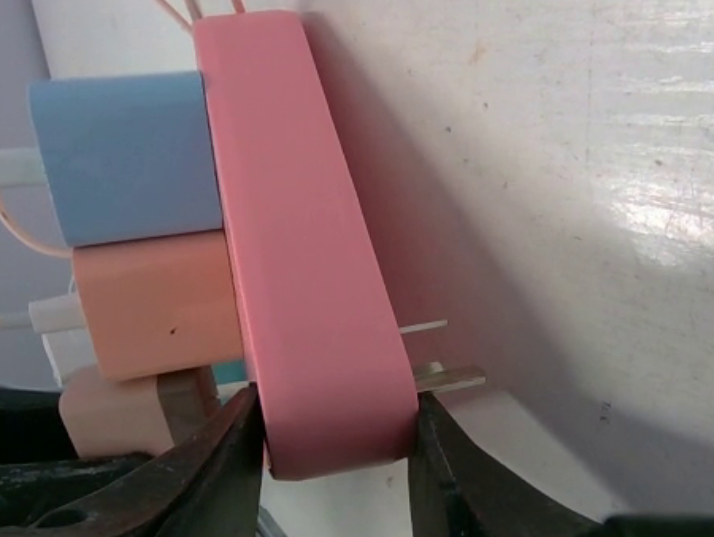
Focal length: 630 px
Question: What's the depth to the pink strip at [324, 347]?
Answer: Depth: 12.7 centimetres.

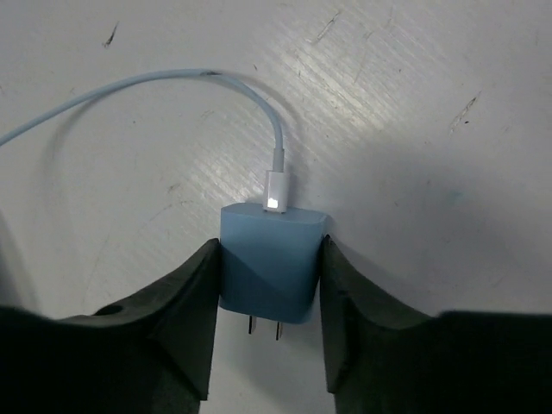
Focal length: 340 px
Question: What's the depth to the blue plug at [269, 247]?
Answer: Depth: 12.8 centimetres.

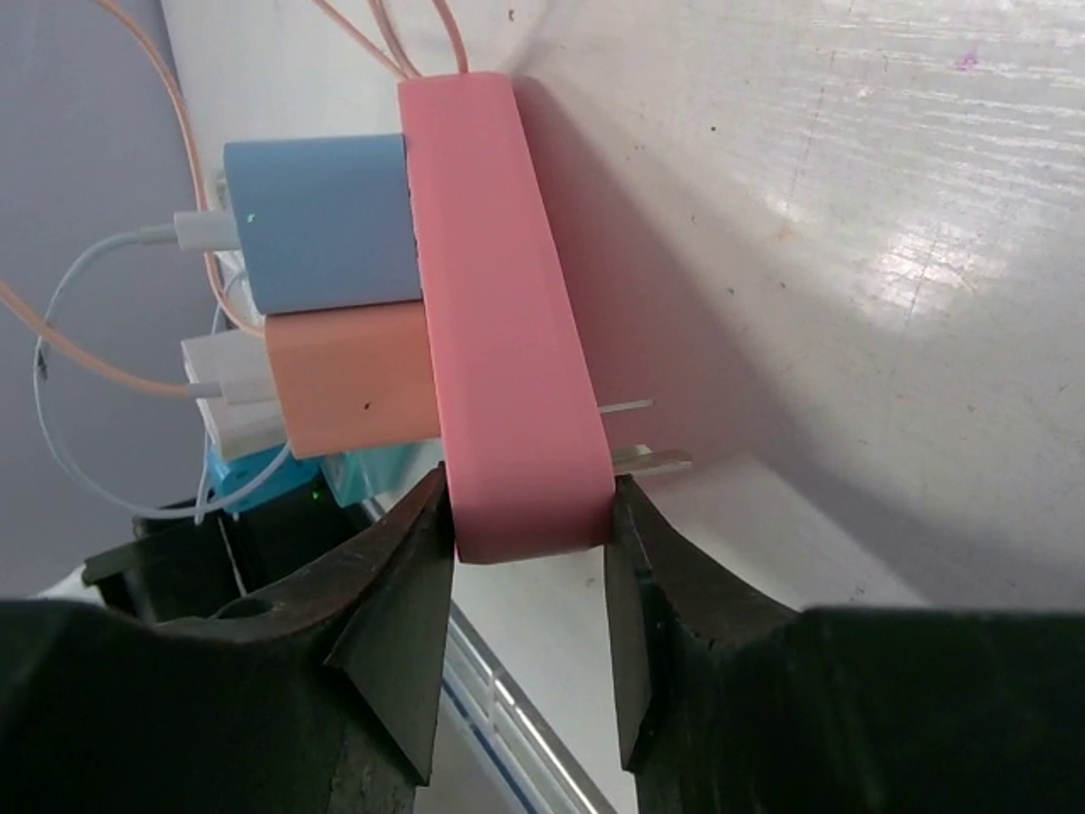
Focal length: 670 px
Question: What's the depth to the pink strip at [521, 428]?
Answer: Depth: 12.5 centimetres.

